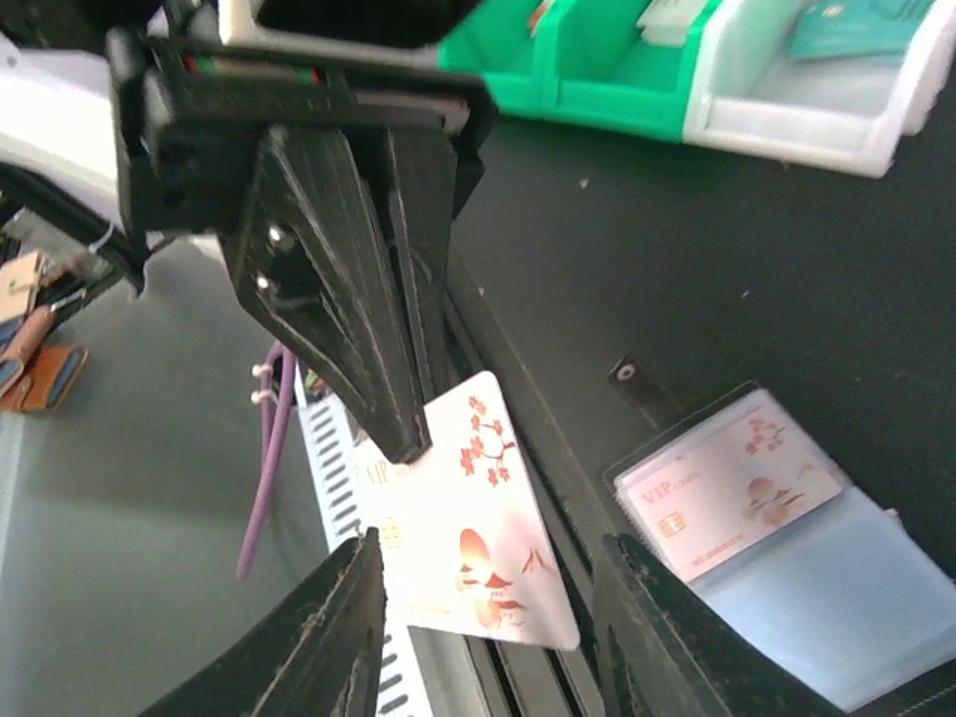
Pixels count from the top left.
* **remaining gripper advance to the card near (741, 477):** 17 cm
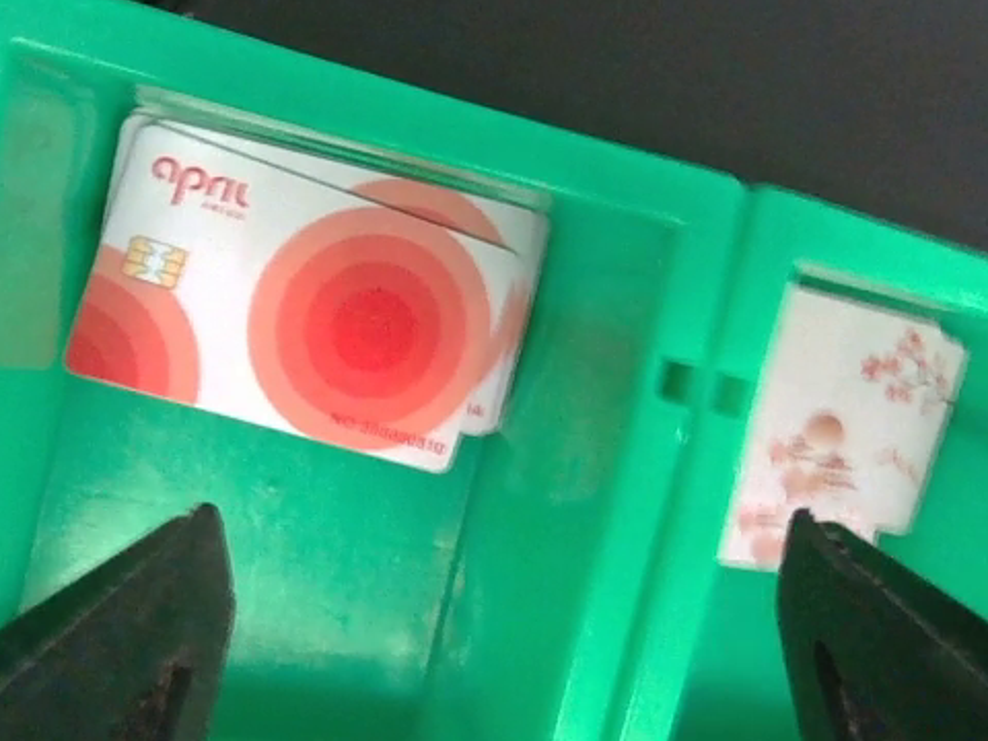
* **remaining gripper advance to the card near (258, 295):** 8 cm
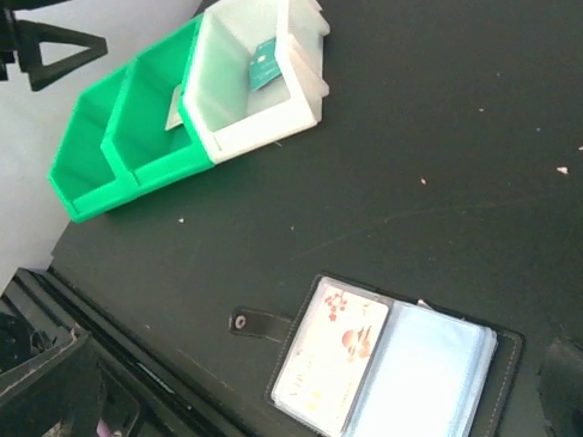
* **remaining gripper advance to the card near (321, 374):** 16 cm
